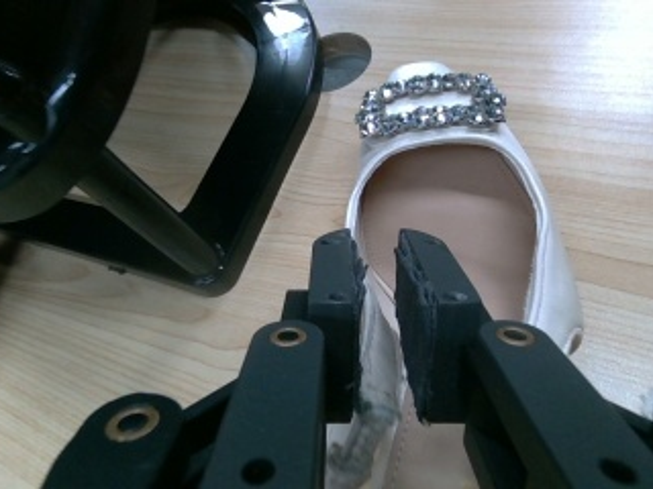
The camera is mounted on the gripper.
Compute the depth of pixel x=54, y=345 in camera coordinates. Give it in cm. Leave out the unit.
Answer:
22.8
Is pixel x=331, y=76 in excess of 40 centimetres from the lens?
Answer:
Nope
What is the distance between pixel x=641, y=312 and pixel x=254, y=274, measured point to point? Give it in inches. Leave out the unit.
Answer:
6.2
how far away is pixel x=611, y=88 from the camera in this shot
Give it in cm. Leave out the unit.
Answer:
20.1
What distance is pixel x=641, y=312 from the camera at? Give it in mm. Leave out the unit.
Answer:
155
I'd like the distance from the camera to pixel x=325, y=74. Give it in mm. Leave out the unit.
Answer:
262
